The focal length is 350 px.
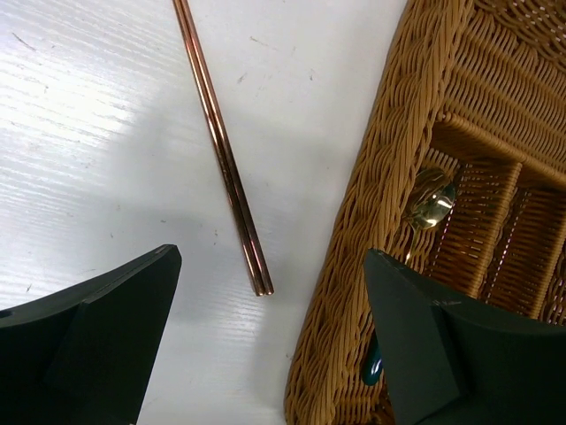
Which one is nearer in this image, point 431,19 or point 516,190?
point 431,19

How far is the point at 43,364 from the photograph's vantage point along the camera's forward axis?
2.64 inches

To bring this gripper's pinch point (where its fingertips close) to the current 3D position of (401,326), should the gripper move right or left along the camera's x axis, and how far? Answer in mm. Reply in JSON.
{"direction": "right", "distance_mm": 41}

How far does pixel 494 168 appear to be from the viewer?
0.27 metres

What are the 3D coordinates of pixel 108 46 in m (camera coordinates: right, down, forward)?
(-0.097, -0.094, 0.192)

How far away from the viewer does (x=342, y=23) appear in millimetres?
241

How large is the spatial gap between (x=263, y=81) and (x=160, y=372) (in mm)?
210

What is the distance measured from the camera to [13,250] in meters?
0.19

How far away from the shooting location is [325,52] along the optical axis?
0.24m

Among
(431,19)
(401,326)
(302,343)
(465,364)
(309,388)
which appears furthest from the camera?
(302,343)

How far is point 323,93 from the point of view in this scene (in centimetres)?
24.6

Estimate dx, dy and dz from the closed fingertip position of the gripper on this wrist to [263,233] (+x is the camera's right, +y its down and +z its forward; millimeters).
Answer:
(-8, -4, 100)

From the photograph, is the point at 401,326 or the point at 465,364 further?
the point at 401,326

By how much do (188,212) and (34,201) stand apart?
85mm

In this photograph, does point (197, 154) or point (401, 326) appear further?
point (197, 154)

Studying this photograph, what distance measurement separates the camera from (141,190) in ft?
0.70

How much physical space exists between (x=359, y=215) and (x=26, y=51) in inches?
8.60

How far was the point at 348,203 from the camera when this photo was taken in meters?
0.26

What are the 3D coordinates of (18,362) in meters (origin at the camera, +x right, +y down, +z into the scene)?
(-0.047, 0.026, 0.061)

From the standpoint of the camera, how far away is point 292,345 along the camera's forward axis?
0.28 meters

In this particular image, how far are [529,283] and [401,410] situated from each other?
0.879ft

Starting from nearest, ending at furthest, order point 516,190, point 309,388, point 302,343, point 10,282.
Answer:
point 10,282, point 309,388, point 302,343, point 516,190

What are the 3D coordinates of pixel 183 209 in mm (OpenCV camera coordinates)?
(-64, -4, 224)

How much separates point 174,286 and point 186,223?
86 millimetres

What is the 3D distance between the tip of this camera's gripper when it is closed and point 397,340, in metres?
0.06

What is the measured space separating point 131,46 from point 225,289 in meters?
0.16

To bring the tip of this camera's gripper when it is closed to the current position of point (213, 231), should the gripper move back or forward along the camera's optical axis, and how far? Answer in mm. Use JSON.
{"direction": "forward", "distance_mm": 85}
